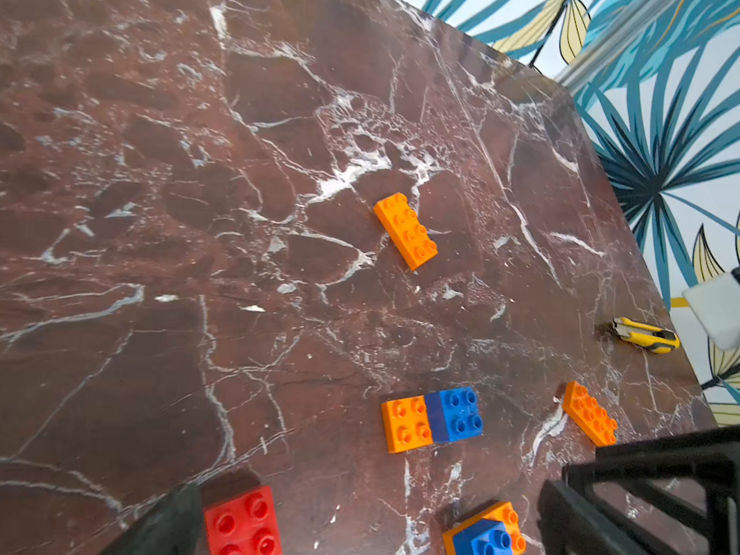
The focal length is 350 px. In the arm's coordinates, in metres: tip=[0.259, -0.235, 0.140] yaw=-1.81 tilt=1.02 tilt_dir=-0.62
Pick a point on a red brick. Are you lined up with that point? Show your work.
Red brick: pixel (243, 533)
Where the gripper would land if lowered straight down: (258, 488)
Offset right in the picture ≈ -0.005 m
Offset up in the picture ≈ -0.018 m
Picture right, in the arm's axes = (cos(yaw), sin(yaw)) = (cos(-1.81), sin(-1.81)) = (-0.237, -0.972)
Picture up, in the arm's axes = (-sin(yaw), cos(yaw)) = (0.972, -0.237)
Move = offset right · picture right + offset up · picture up = -0.005 · (-0.237, -0.972) + (-0.018) · (0.972, -0.237) = (-0.016, 0.009) m
Target = tip + move = (0.259, -0.235) + (-0.016, 0.009) = (0.243, -0.226) m
Length of the move = √((-0.016)² + 0.009²) = 0.018 m
Lined up (within 0.02 m)? 0.018 < 0.02, so yes
